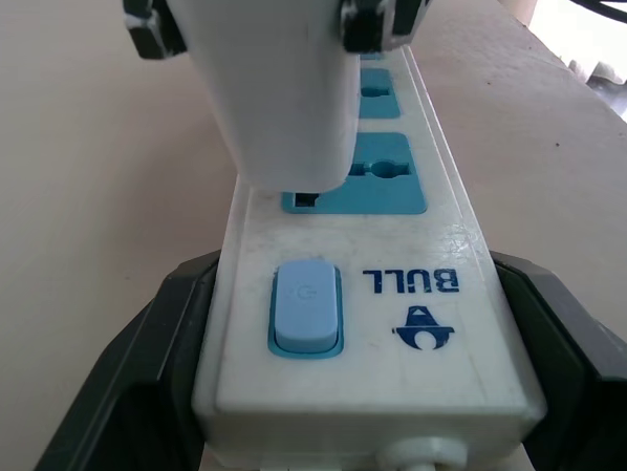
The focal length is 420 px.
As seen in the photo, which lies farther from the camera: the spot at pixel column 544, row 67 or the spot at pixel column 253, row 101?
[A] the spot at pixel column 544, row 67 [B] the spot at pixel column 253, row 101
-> [A]
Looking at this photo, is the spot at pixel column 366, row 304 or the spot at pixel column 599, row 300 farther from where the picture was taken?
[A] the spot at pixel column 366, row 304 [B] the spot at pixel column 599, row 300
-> [B]
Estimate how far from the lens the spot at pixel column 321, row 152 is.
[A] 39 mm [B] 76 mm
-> [B]
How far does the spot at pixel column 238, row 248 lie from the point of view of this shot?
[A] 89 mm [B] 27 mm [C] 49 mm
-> [A]
